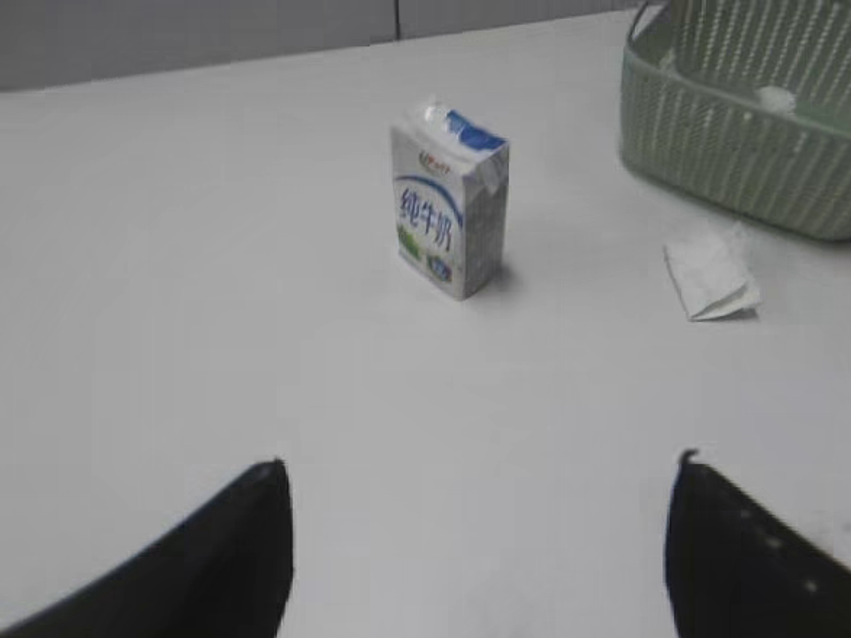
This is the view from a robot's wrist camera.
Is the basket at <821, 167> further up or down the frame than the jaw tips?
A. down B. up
B.
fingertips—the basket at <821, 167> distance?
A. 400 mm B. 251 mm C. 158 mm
A.
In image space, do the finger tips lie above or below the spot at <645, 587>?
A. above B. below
A.
